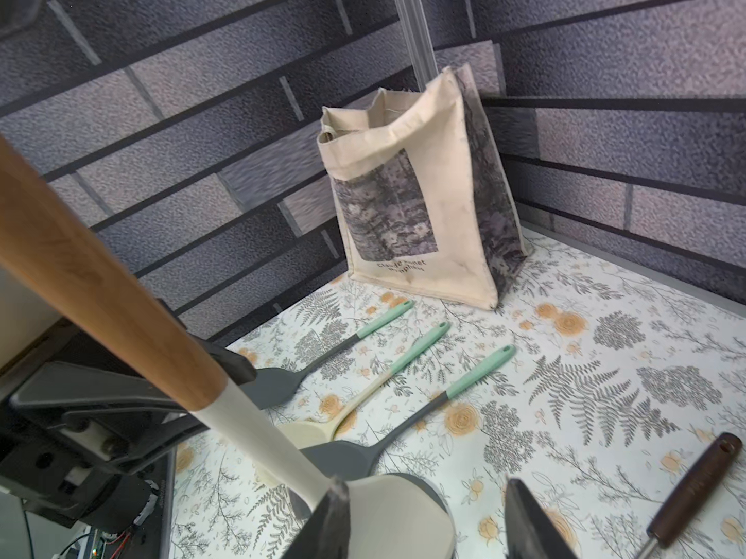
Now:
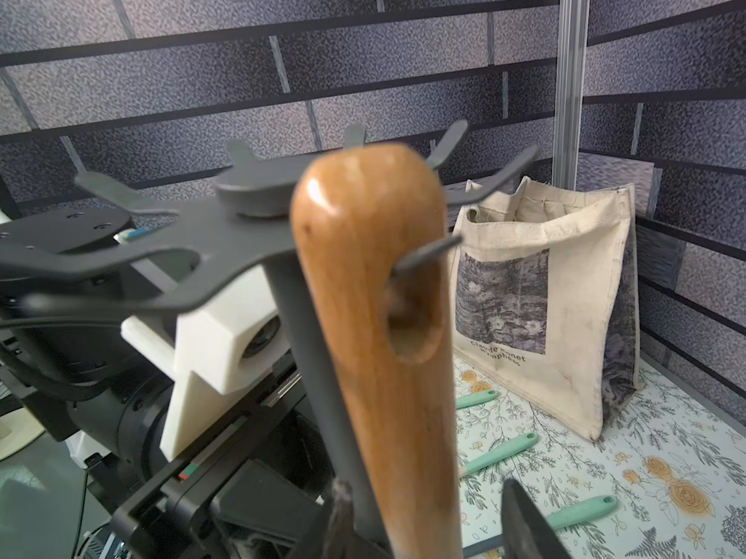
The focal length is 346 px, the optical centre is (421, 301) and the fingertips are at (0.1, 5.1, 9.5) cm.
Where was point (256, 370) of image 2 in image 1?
out of view
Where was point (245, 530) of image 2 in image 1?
[56, 412]
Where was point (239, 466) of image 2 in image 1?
[36, 369]
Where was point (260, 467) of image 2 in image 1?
[58, 365]
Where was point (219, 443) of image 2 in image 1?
[21, 363]
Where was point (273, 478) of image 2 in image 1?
[72, 369]
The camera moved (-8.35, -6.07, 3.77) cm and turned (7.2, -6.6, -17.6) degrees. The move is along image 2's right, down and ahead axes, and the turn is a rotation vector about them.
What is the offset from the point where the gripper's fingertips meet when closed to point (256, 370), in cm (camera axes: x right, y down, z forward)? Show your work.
Same point in image 1: out of view, so can't triangulate
Depth by eye ≈ 11.5 cm
Right of the camera ≈ -5.5 cm
Down from the camera ≈ 2.1 cm
Offset = (right, down, depth) - fingertips = (-5.5, 2.1, 11.5) - (0.1, 5.1, 9.5) = (-5.6, -3.0, 2.0) cm
Is that point where the fingertips would close? no
